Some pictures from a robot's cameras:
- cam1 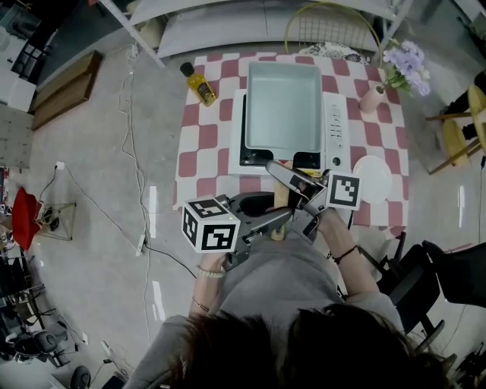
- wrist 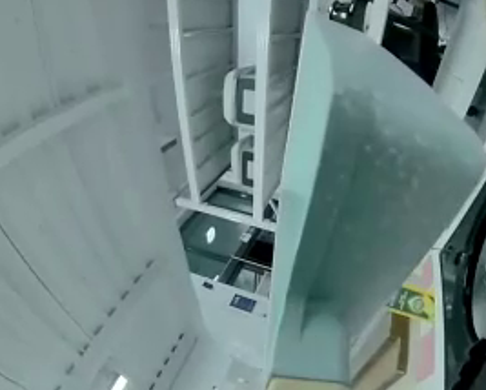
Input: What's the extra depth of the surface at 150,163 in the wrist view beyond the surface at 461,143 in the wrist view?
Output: 8.7 feet
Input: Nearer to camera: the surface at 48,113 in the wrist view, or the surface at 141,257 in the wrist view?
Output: the surface at 48,113 in the wrist view
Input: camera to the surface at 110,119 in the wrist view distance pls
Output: 7.8 feet
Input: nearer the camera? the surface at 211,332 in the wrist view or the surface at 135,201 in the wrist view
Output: the surface at 135,201 in the wrist view
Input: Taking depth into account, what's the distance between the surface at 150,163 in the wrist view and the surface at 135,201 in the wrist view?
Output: 1.5 feet
